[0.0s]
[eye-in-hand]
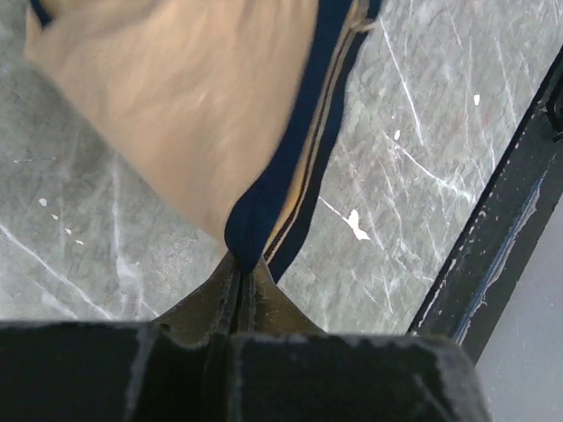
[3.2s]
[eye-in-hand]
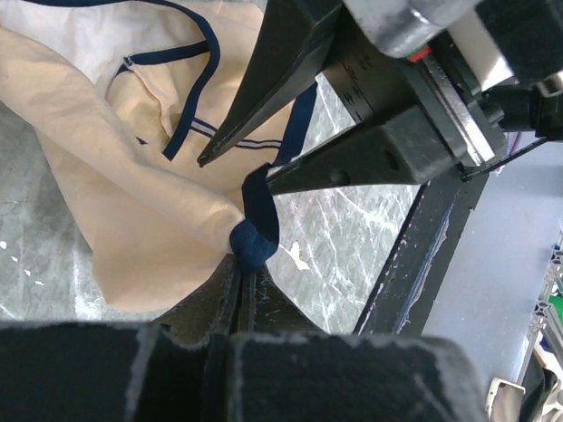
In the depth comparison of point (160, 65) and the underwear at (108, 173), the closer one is the underwear at (108, 173).
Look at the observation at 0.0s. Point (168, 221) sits 24 centimetres from the camera.
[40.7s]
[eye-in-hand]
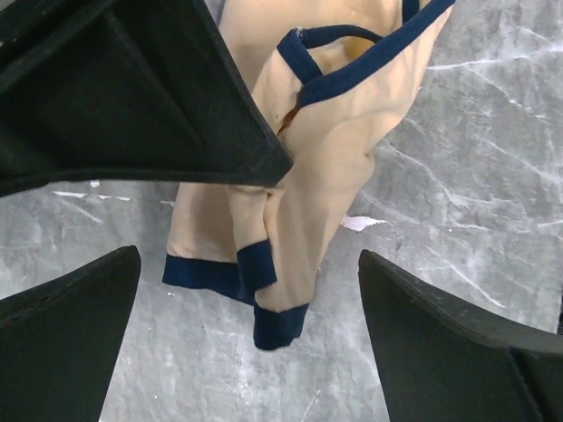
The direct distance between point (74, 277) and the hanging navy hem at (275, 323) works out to 7 centimetres.
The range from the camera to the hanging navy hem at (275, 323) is 15 centimetres.
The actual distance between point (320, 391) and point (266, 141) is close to 15 centimetres.
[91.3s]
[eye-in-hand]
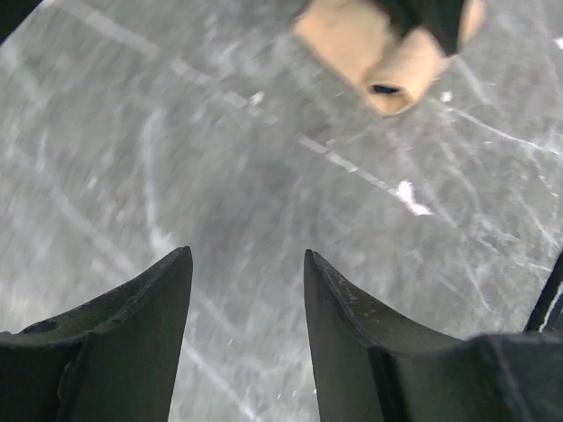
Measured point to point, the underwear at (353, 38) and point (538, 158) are 17 centimetres apart.
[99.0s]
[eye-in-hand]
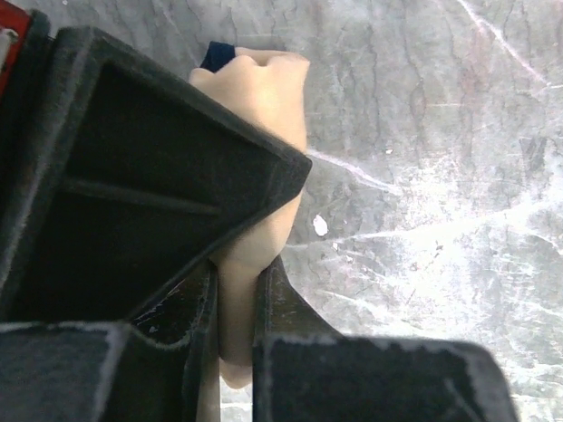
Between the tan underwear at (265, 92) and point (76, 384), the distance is 9 centimetres.
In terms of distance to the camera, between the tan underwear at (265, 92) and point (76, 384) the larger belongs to the tan underwear at (265, 92).
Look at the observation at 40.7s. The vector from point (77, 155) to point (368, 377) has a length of 19 centimetres.
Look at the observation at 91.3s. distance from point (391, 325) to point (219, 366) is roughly 21 centimetres
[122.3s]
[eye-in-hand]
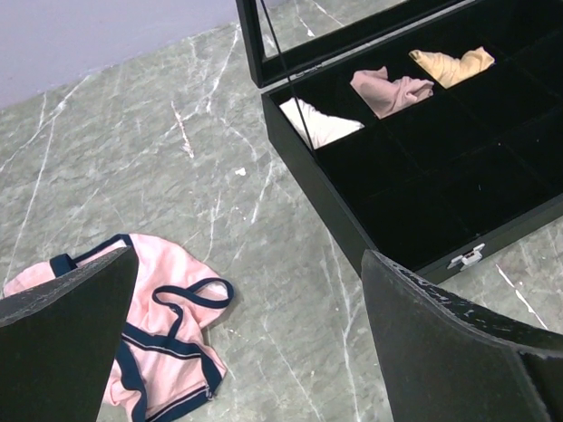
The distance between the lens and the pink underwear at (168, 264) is 39 centimetres.
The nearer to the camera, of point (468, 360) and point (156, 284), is point (468, 360).
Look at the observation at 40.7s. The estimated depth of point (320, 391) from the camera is 21 centimetres.
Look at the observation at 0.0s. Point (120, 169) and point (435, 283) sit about 31 centimetres from each other.
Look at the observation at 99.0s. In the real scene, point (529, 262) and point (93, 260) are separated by 16 centimetres, point to point.
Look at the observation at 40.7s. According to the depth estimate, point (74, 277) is 11 centimetres from the camera.
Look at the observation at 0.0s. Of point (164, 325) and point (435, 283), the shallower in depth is point (164, 325).
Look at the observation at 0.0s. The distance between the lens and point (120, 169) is 22 centimetres.
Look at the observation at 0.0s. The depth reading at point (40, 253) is 21 centimetres.
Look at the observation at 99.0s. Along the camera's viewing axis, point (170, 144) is 8 centimetres out.
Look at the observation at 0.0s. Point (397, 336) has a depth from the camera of 3 centimetres.
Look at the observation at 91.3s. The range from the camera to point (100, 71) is 27 centimetres.
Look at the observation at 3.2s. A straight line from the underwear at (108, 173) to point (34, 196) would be 11 centimetres long.
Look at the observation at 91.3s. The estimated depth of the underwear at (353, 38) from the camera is 28 centimetres.
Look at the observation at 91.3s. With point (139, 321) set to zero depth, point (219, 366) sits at 18 centimetres.
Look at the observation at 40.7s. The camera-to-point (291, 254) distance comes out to 16 centimetres.
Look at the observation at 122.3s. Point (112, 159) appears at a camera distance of 48 centimetres.
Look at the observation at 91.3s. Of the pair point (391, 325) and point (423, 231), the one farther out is point (423, 231).
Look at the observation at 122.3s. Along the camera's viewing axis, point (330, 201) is 36 centimetres out.
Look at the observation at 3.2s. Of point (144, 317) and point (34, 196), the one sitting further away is point (144, 317).
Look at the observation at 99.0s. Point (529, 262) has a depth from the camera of 16 centimetres.
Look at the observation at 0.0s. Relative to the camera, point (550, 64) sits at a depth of 43 centimetres.
